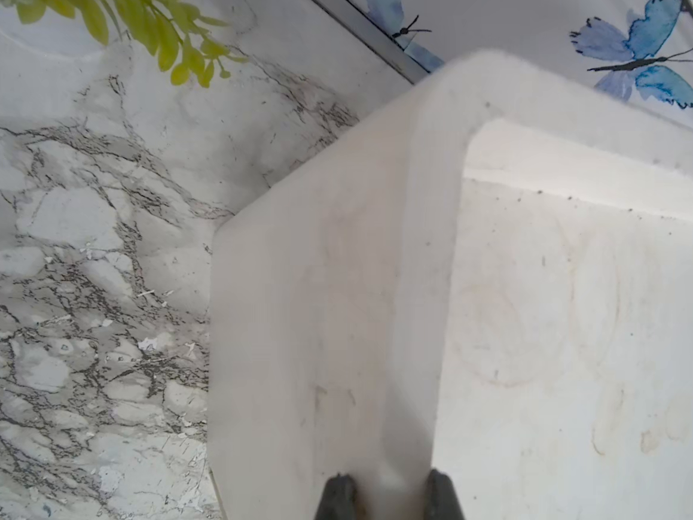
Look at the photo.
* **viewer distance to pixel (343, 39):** 15.0 inches
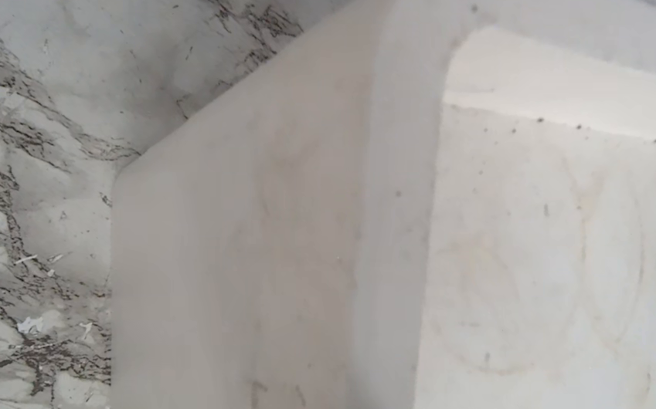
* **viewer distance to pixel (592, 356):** 6.2 inches
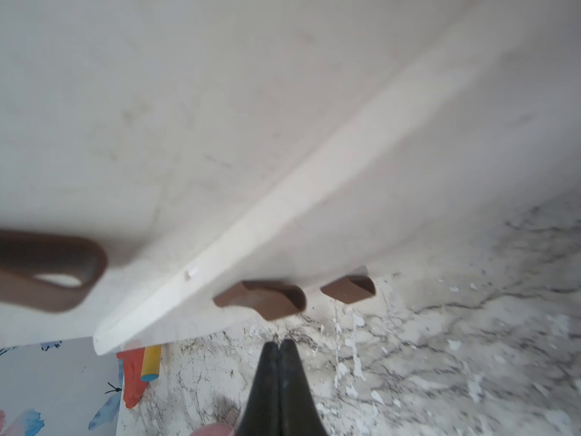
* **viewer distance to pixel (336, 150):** 1.9 inches
